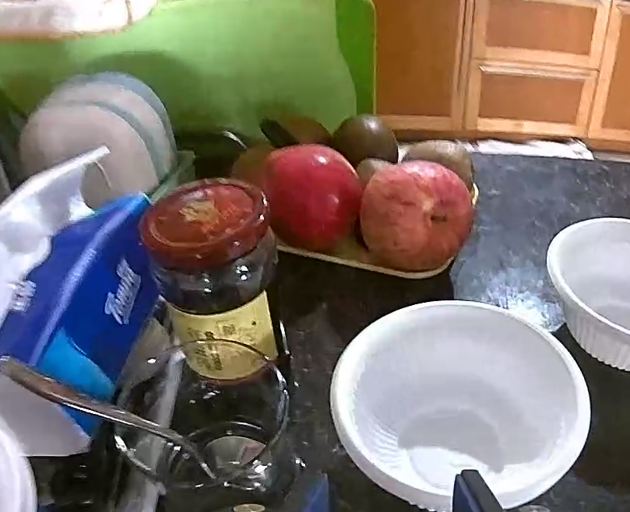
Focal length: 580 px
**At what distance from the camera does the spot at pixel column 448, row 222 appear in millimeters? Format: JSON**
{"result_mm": 391}

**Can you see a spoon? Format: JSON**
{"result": true}

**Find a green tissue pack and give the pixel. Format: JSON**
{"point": null}

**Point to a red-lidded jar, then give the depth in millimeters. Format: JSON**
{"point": [211, 276], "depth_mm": 278}

